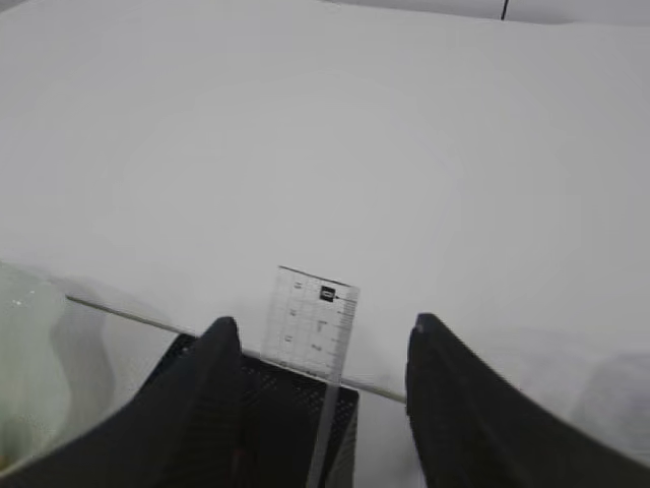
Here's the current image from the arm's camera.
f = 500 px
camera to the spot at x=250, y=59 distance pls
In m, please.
0.595m from the camera.
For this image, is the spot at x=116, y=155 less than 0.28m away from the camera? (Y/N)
N.
